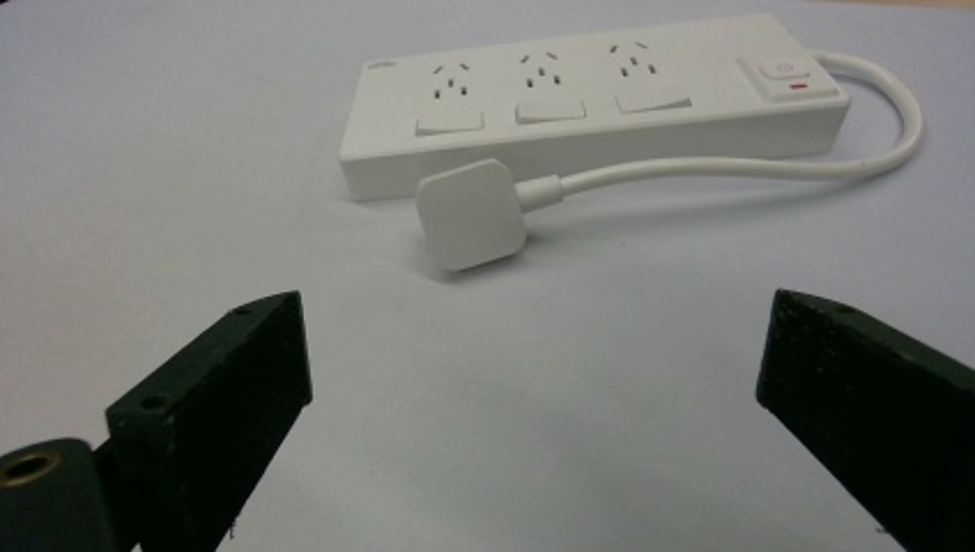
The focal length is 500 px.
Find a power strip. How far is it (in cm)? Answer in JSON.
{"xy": [559, 106], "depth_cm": 21.5}
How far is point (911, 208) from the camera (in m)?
0.19
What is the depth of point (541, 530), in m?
0.13
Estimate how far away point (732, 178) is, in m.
0.21
